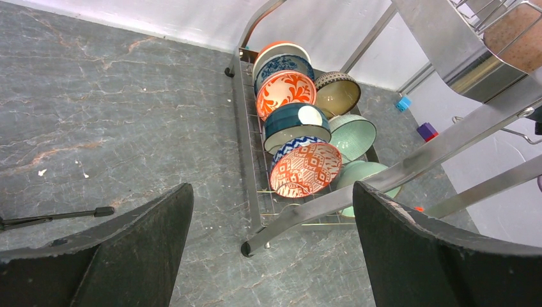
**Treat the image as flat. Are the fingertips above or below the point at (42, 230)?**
Above

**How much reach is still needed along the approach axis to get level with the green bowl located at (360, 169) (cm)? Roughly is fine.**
18 cm

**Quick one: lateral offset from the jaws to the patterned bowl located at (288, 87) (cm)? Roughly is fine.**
Right: 3 cm

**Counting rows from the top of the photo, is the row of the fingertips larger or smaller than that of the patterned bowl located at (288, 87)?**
Larger

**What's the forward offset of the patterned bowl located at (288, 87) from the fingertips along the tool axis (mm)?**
334 mm

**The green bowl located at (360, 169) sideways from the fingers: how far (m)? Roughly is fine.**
Right: 0.14 m

